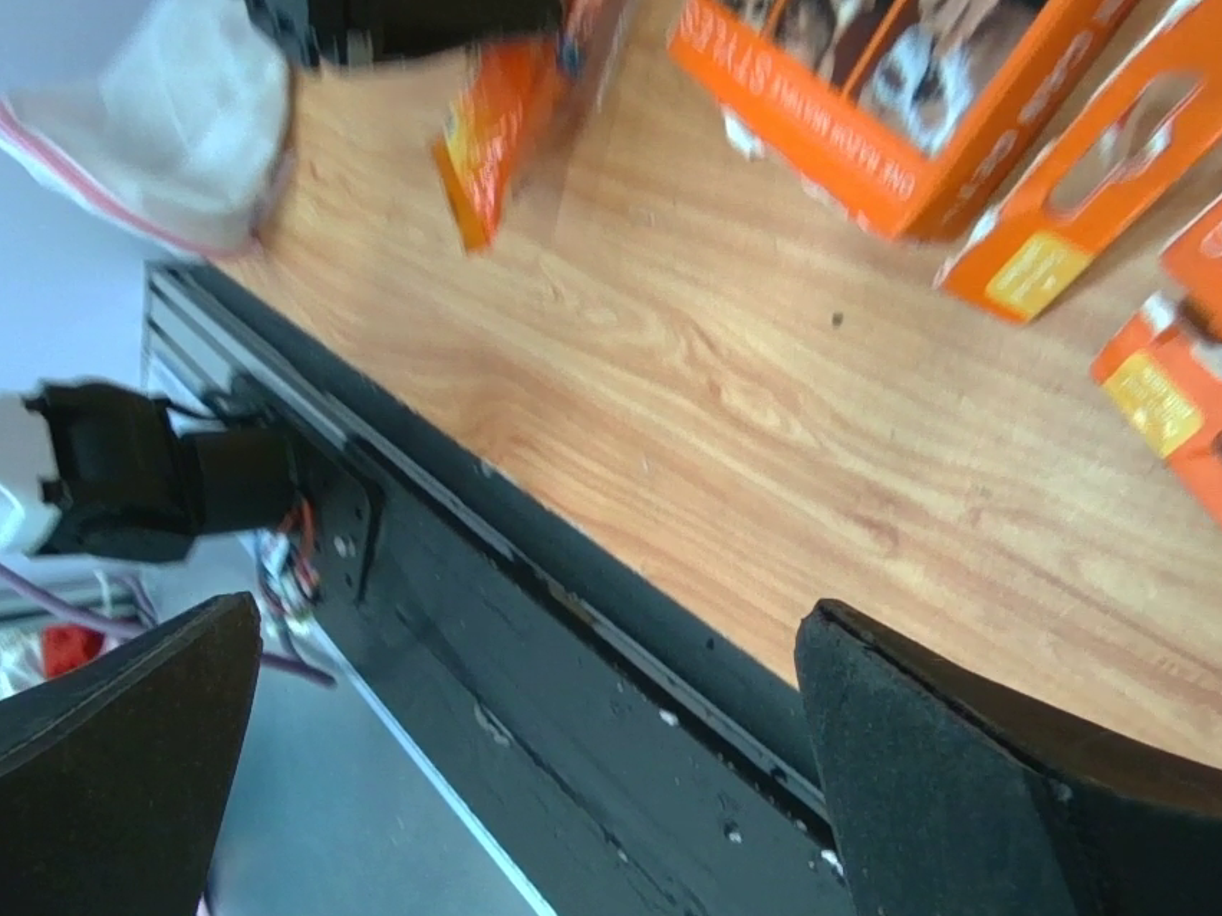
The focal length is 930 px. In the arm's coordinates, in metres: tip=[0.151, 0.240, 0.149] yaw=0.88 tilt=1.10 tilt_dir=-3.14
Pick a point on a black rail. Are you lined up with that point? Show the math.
Black rail: pixel (567, 705)
Where the gripper would land if it went straight down: (964, 527)
Error right in the image ≈ -0.157 m
Error up in the image ≈ -0.091 m
Image right, in the arm's axes = (cos(yaw), sin(yaw)) = (cos(0.88), sin(0.88)) = (0.637, 0.771)
Image up, in the arm's axes = (-sin(yaw), cos(yaw)) = (-0.771, 0.637)
Move = error right × image right + error up × image up = -0.157 × (0.637, 0.771) + (-0.091) × (-0.771, 0.637) = (-0.030, -0.179) m
Goal = tip + move = (0.151, 0.240) + (-0.030, -0.179) = (0.121, 0.061) m
Length of the move = √((-0.030)² + (-0.179)²) = 0.181 m
Lined up (within 0.02 m)? 0.181 ≥ 0.02, so no
